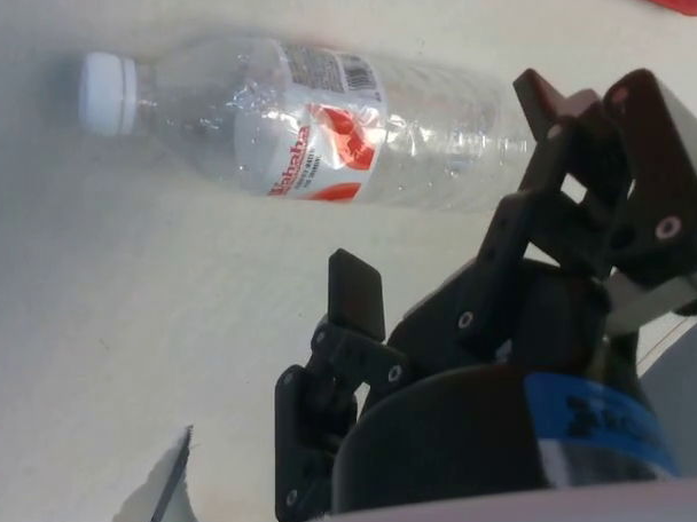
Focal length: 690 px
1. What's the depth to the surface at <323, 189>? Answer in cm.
Depth: 31.7 centimetres.
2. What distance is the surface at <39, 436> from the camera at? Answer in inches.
17.6 inches or so.
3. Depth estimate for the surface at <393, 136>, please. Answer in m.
0.313 metres from the camera.
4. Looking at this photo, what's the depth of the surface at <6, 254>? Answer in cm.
Depth: 35.5 centimetres.
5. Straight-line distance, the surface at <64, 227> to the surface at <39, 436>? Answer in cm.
It's about 16.8 centimetres.
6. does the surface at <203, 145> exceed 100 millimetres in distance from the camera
yes
